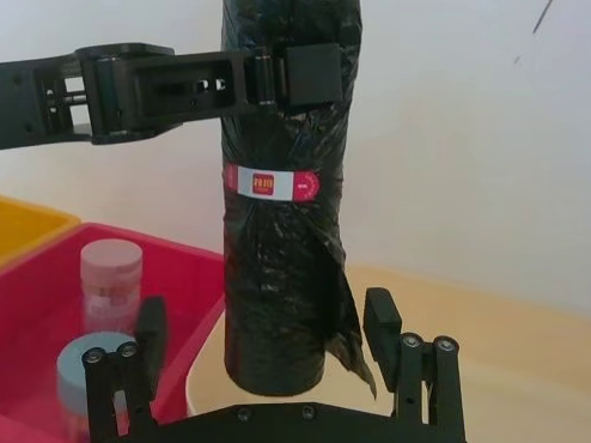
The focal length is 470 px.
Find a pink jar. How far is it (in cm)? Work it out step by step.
Pixel: (110, 262)
Opposite edges: (83, 286), (140, 286)
Size in pixels = 140 - 83 = 57 px
Actual size: about 4.5 cm
Depth = focal length * actual size / size in pixels = 470 * 4.5 / 57 = 37.1 cm
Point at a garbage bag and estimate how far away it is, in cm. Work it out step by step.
Pixel: (291, 311)
Opposite edges: (224, 181), (343, 177)
Size in pixels = sqrt((343 - 224)^2 + (181 - 177)^2) = 119 px
Actual size: about 4.2 cm
Depth = focal length * actual size / size in pixels = 470 * 4.2 / 119 = 16.6 cm
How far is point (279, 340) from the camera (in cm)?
17.3
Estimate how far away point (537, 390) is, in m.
0.43
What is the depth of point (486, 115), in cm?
42.9
